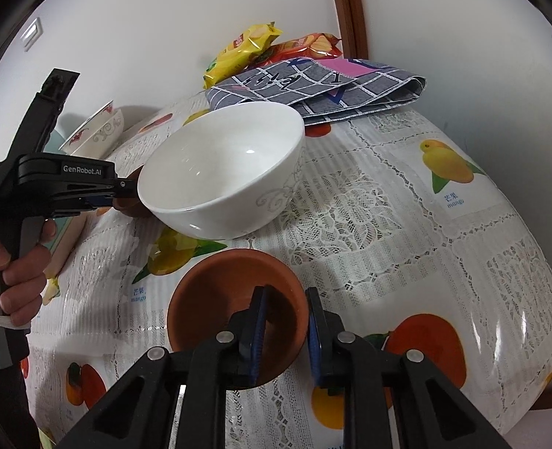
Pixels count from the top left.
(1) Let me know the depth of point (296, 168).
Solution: Maybe 12.5 cm.
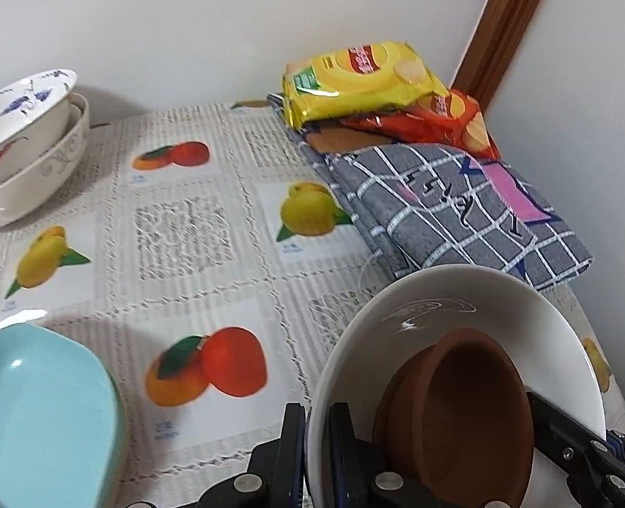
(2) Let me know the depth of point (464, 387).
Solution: Maybe 11.9 cm.
